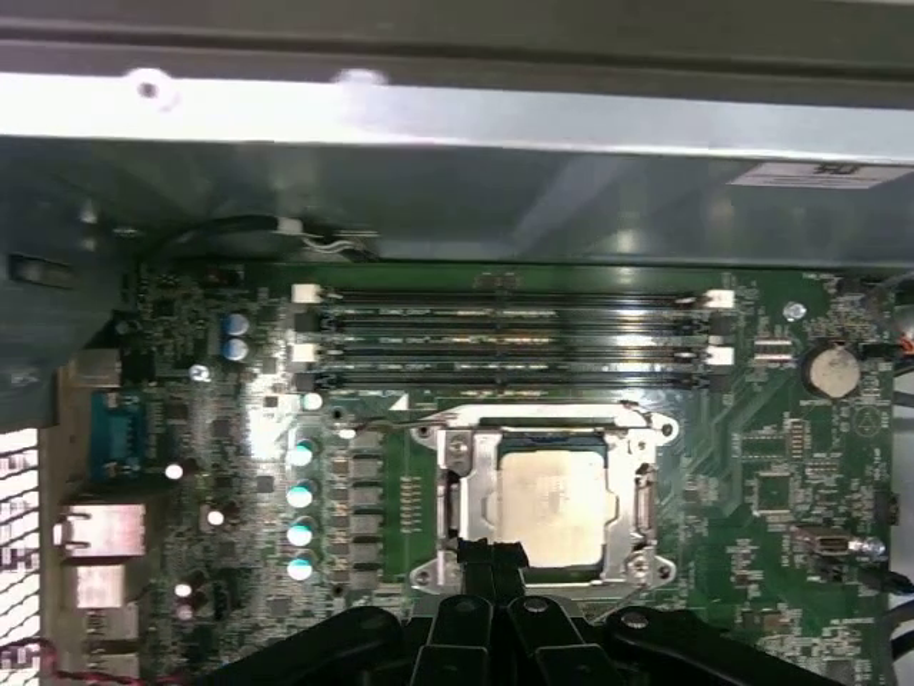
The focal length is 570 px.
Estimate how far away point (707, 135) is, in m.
0.07
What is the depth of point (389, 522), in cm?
21.6
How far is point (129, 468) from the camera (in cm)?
20.5
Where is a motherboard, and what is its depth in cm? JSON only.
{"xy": [674, 432], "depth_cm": 22.3}
